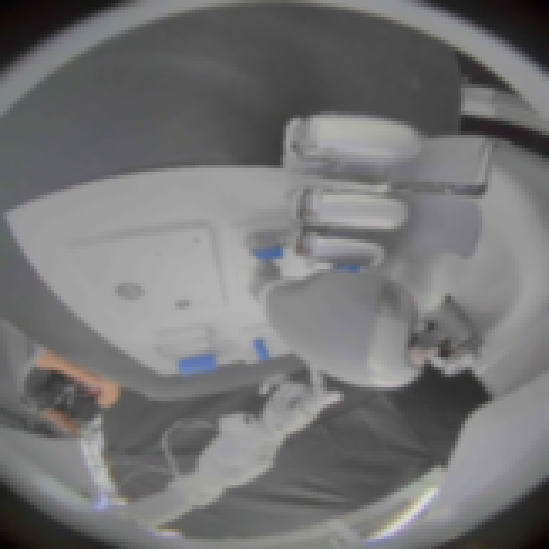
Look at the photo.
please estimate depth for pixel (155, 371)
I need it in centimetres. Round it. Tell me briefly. From the viewpoint of this photo, pixel (155, 371) is 30 centimeters away.
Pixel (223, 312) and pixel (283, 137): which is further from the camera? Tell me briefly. Of pixel (223, 312) and pixel (283, 137), the one farther from the camera is pixel (223, 312).
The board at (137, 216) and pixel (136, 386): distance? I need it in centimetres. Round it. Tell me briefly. Taking depth into account, the board at (137, 216) and pixel (136, 386) are 54 centimeters apart.
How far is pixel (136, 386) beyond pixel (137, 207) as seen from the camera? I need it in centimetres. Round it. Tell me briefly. How much farther pixel (136, 386) is than pixel (137, 207) from the camera: 24 centimeters.
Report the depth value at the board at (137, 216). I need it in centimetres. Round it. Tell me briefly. The board at (137, 216) lies at roughly 11 centimeters from the camera.
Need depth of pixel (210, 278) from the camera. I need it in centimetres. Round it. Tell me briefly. The depth of pixel (210, 278) is 16 centimeters.
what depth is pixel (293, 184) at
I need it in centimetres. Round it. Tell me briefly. Pixel (293, 184) lies at roughly 13 centimeters from the camera.
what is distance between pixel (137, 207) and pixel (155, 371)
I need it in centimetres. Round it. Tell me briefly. Straight-line distance, pixel (137, 207) to pixel (155, 371): 40 centimeters.
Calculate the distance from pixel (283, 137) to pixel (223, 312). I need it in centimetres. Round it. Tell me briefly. Taking depth into account, pixel (283, 137) and pixel (223, 312) are 21 centimeters apart.
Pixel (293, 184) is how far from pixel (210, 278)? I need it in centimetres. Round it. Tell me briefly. Taking depth into account, pixel (210, 278) and pixel (293, 184) are 11 centimeters apart.
